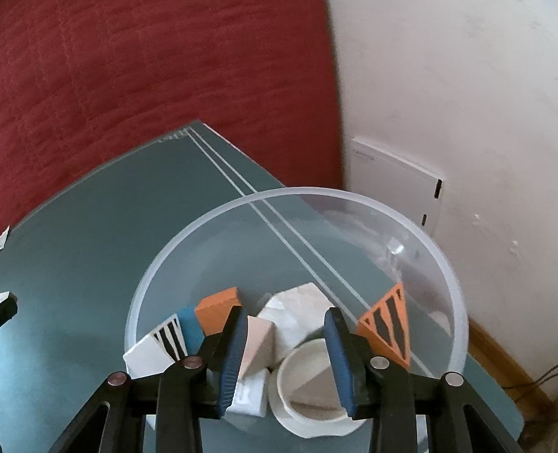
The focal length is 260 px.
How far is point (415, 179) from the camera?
0.72 meters

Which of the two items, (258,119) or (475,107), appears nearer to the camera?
(475,107)

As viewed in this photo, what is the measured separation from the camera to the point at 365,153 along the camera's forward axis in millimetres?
882

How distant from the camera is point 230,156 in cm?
41.4

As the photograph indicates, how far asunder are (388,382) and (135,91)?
732 millimetres

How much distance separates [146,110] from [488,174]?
88.8cm

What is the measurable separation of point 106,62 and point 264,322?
2.304ft

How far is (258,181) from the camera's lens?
33.9cm

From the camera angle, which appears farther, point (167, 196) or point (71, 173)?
point (71, 173)

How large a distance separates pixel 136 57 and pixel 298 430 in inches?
29.87

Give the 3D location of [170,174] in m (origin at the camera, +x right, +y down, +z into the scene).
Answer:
(-0.186, -0.092, 0.412)

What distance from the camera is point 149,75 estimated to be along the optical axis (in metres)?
0.52

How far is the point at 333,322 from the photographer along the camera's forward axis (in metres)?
0.10

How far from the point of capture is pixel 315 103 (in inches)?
31.90

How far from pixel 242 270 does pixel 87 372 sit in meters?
0.18

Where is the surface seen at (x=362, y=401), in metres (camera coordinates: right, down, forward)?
(0.025, 0.051, 0.061)

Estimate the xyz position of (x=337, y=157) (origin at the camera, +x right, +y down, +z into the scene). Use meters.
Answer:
(0.230, -0.273, 0.980)

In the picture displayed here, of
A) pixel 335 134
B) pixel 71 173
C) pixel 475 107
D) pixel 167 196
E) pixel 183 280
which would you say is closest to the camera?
pixel 183 280

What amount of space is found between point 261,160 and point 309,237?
0.63 meters

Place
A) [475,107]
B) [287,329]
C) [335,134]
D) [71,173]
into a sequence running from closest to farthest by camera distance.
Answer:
1. [287,329]
2. [475,107]
3. [71,173]
4. [335,134]

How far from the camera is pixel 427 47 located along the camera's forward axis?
0.46 meters

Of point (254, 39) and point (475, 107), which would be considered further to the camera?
point (254, 39)

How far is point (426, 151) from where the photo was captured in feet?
2.10
